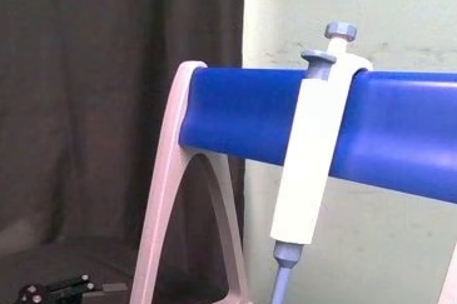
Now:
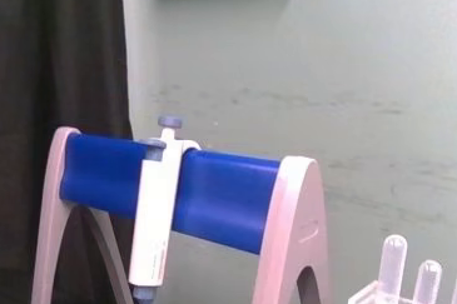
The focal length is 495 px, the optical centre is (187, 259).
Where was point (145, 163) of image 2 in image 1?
[306, 82]
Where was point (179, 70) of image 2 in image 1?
[304, 25]
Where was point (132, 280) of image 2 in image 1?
[272, 237]
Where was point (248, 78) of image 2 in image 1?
[389, 29]
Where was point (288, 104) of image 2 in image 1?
[439, 58]
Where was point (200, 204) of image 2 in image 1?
[375, 140]
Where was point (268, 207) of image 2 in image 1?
out of view
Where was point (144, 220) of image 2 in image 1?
[298, 158]
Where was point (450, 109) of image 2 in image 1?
out of view
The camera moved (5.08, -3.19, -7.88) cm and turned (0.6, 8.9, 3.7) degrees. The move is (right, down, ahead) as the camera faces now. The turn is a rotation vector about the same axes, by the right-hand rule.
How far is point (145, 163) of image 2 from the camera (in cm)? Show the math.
Match in image 1: (306, 82)
Lens distortion: small
Without the rotation = (306, 82) rotated by (-0.6, -8.9, -3.7) degrees = (216, 87)
Parallax in y = 87 - 163 = -76 px
Pixels from centre = 87 - 259 = -172 px
Depth = (focal length * move down - pixels from centre * move ahead) / parallax = (495 * (-3.19) - (-172) * (-7.88)) / (-76) = (-1579.05 - 1355.36) / (-76) = -2934.41 / (-76) = 38.6 cm
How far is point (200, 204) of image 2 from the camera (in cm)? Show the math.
Match in image 1: (375, 140)
Lens distortion: small
Without the rotation = (375, 140) rotated by (-0.6, -8.9, -3.7) degrees = (284, 142)
Parallax in x = 284 - 200 = 84 px
Pixels from centre = 284 - 187 = 97 px
Depth = (focal length * move right - pixels from centre * move ahead) / parallax = (495 * 5.08 - 97 * (-7.88)) / 84 = (2514.6 - (-764.36)) / 84 = 3278.96 / 84 = 39.0 cm
